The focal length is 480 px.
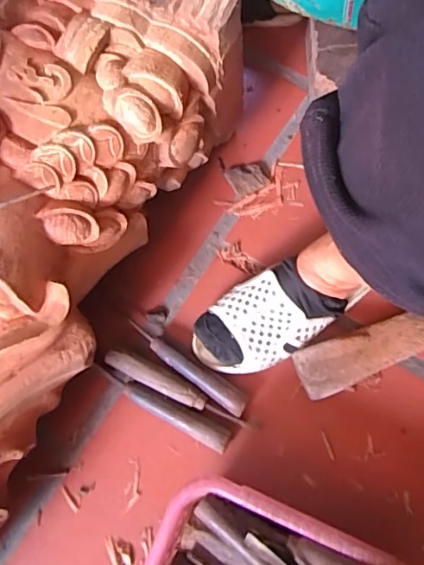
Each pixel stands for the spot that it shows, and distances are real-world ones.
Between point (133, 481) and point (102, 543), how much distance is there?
59 millimetres

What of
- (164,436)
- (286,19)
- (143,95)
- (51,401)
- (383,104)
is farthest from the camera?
(286,19)

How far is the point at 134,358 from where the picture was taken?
1.701 ft

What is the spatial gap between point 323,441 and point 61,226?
325mm

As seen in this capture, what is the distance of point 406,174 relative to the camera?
0.128 meters

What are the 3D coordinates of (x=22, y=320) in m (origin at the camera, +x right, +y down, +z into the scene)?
(-0.154, 0.030, 0.412)

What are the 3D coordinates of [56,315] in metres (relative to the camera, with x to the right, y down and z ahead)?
(-0.125, 0.026, 0.405)

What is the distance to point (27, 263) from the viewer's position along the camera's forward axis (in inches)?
15.46

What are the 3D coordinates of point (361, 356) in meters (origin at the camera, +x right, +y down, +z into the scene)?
(0.148, 0.073, 0.479)

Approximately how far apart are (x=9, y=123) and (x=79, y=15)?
0.354 feet

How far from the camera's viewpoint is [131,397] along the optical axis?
1.672 ft

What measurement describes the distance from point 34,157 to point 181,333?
0.241 meters

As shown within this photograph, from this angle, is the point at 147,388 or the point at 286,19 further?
the point at 286,19

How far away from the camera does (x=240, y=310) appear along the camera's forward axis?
50.1 centimetres

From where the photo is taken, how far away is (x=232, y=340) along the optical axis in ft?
1.634

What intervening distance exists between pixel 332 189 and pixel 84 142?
28.4 centimetres

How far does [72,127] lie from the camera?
39.3 centimetres

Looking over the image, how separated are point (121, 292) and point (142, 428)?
145 mm

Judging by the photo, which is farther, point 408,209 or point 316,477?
point 316,477

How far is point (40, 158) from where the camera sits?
0.391 m

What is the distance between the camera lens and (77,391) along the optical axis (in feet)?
1.765

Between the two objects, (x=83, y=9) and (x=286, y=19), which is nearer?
(x=83, y=9)

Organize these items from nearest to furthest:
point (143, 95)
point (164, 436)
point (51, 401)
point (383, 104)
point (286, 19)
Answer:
point (383, 104) → point (143, 95) → point (51, 401) → point (164, 436) → point (286, 19)
